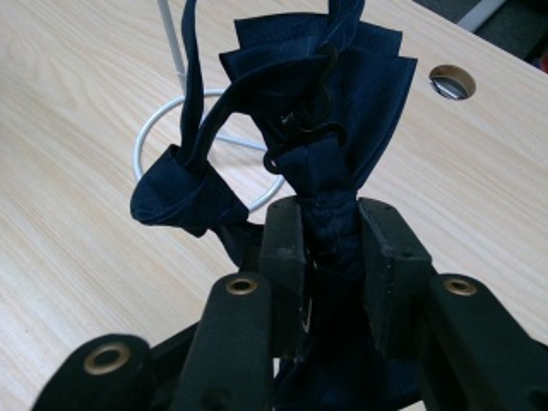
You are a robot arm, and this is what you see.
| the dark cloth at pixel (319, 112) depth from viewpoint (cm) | 9.4 |
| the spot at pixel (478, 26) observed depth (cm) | 130.3 |
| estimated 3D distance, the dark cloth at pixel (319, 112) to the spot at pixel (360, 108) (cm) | 1.3 |
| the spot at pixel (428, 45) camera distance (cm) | 39.8 |
